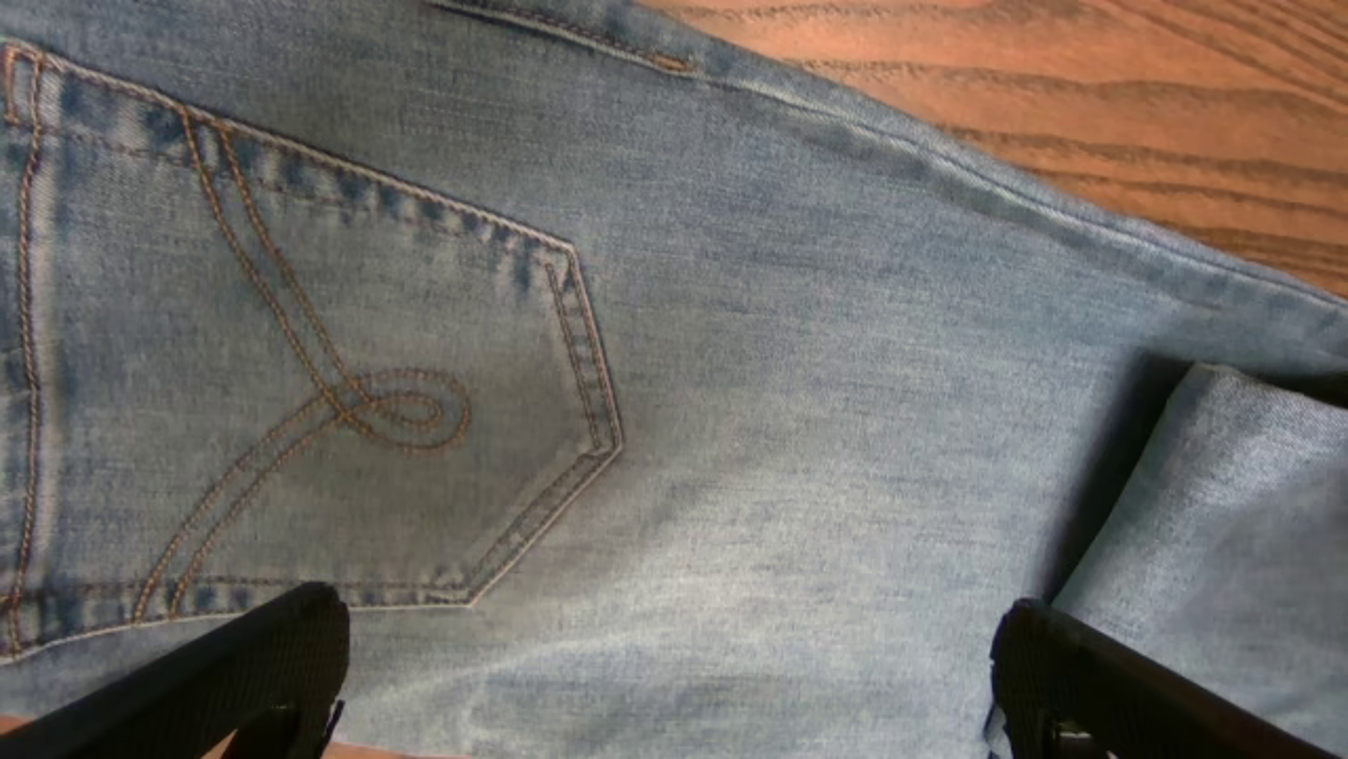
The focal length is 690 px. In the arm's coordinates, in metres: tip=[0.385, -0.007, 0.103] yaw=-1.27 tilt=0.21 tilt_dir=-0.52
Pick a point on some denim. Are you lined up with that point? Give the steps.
Denim: pixel (536, 327)
Where the gripper would land: (615, 378)
Error right in the picture ≈ -0.022 m
Error up in the picture ≈ 0.016 m
Picture right, in the arm's axes = (cos(yaw), sin(yaw)) = (cos(-1.27), sin(-1.27)) = (0.296, -0.955)
Picture up, in the arm's axes = (-sin(yaw), cos(yaw)) = (0.955, 0.296)
Move = error right × picture right + error up × picture up = -0.022 × (0.296, -0.955) + 0.016 × (0.955, 0.296) = (0.009, 0.026) m
Goal = tip + move = (0.385, -0.007) + (0.009, 0.026) = (0.394, 0.019) m
Distance to move = √(0.009² + 0.026²) = 0.028 m
Lined up (within 0.02 m)? 0.028 ≥ 0.02, so no
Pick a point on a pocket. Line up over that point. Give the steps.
Pocket: pixel (310, 407)
Where the gripper would land: (615, 378)
Error right in the picture ≈ -0.085 m
Error up in the picture ≈ -0.005 m
Picture right, in the arm's axes = (cos(yaw), sin(yaw)) = (cos(-1.27), sin(-1.27)) = (0.296, -0.955)
Picture up, in the arm's axes = (-sin(yaw), cos(yaw)) = (0.955, 0.296)
Move = error right × picture right + error up × picture up = -0.085 × (0.296, -0.955) + (-0.005) × (0.955, 0.296) = (-0.030, 0.080) m
Goal = tip + move = (0.385, -0.007) + (-0.030, 0.080) = (0.355, 0.073) m
Distance to move = √((-0.030)² + 0.080²) = 0.085 m
Lined up to begin with (within 0.02 m)? 0.085 ≥ 0.02, so no
